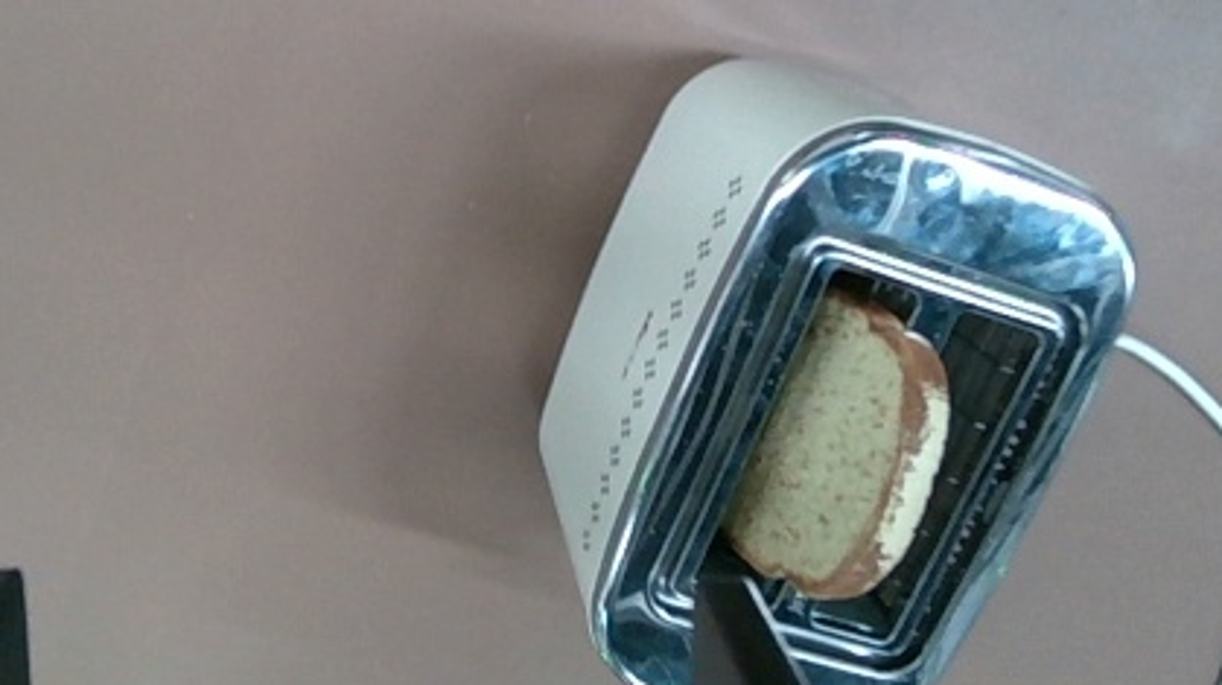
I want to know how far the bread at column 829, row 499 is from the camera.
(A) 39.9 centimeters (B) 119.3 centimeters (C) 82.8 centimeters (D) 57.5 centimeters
A
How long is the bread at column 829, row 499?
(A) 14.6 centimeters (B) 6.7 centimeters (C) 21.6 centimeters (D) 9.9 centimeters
D
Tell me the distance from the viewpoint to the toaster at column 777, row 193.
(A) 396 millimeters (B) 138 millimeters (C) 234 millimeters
A
